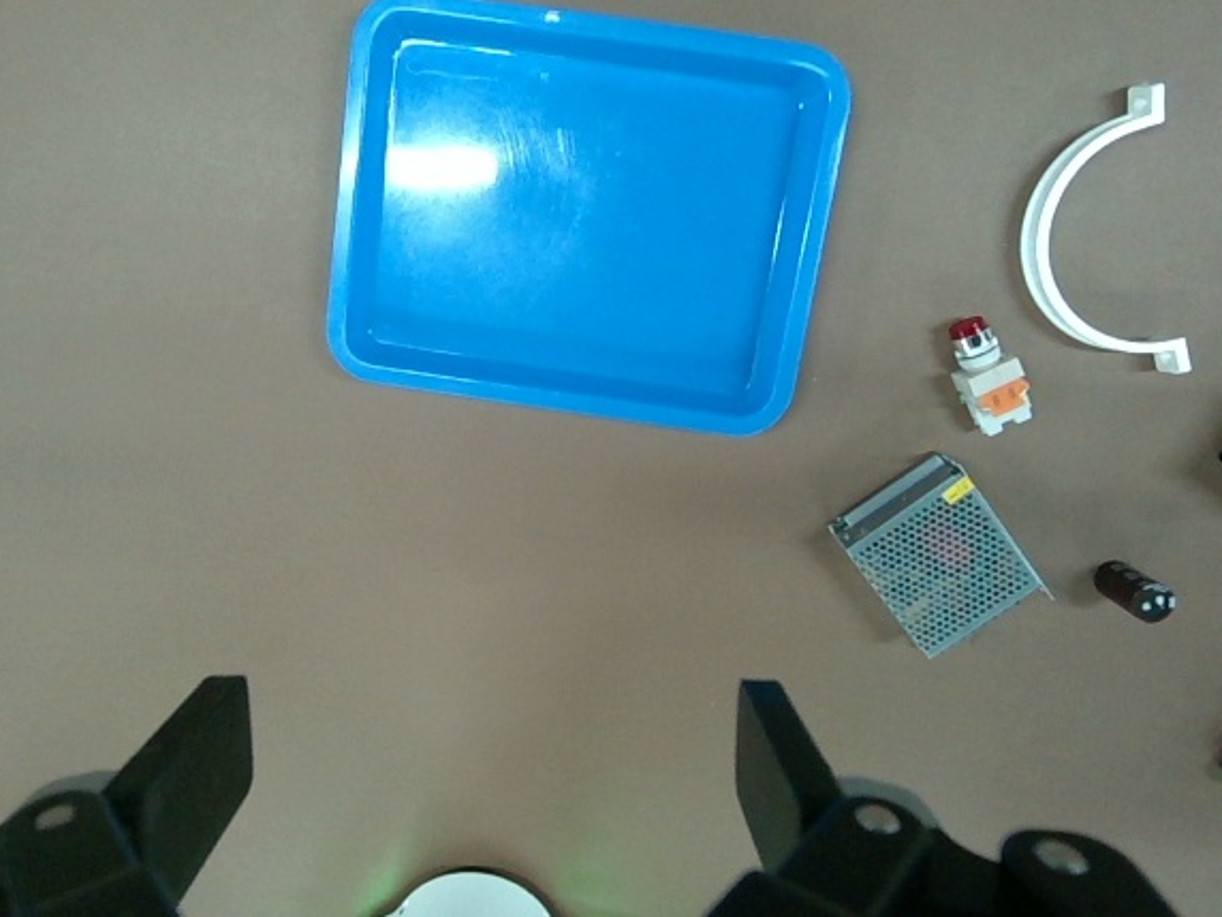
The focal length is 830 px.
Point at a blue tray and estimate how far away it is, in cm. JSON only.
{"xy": [584, 199], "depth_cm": 59.0}
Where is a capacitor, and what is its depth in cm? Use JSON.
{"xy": [1139, 595], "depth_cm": 58.1}
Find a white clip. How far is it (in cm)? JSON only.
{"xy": [1148, 95], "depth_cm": 54.2}
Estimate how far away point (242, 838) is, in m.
0.713
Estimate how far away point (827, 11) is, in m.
0.559
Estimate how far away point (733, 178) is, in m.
0.583
